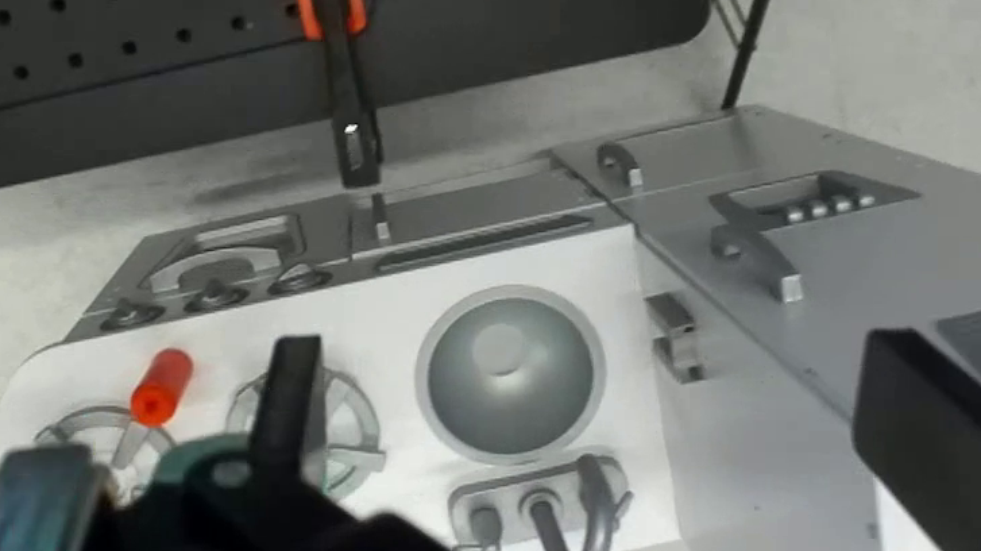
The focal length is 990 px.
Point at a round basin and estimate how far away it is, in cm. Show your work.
Pixel: (512, 407)
Edge pixels: (417, 375), (602, 375)
Apparent span = 602 - 417 = 185 px
True span ≈ 15.8 cm
Depth = focal length × true span / apparent span = 990 × 15.8 / 185 = 84.6 cm
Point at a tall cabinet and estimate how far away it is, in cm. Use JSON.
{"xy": [879, 304], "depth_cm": 56.4}
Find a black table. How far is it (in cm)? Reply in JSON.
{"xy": [529, 26], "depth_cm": 46.3}
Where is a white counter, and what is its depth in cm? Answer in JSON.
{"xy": [373, 324], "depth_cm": 84.0}
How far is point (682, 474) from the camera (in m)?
0.822
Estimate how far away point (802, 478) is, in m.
0.532
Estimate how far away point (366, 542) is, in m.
0.094
